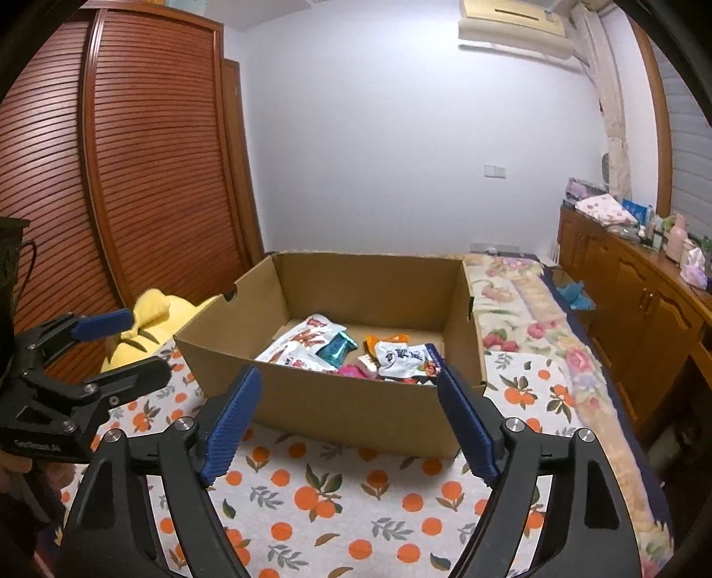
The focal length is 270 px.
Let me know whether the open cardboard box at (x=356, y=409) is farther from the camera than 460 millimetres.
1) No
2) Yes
1)
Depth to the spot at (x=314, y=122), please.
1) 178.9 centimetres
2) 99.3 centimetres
1)
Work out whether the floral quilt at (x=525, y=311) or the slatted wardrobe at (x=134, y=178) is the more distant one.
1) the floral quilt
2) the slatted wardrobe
1)
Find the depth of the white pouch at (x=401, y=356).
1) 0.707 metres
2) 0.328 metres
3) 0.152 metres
2)
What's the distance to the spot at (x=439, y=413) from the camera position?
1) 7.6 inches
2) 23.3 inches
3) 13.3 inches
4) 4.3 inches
1)
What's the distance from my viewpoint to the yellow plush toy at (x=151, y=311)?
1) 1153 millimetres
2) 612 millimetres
2)
